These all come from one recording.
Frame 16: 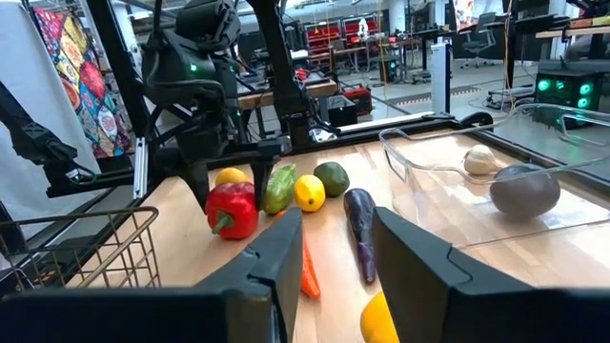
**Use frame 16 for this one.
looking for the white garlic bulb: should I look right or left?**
right

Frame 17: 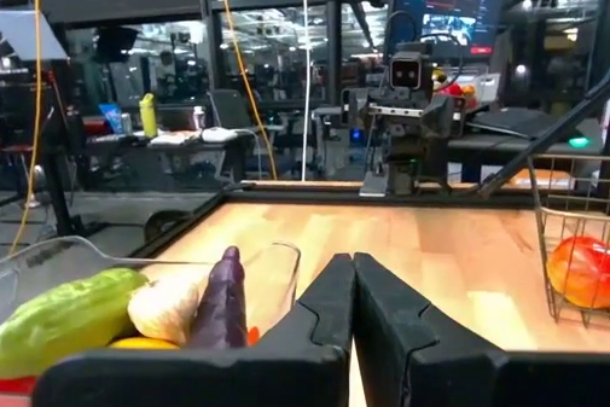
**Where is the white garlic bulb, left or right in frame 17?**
left

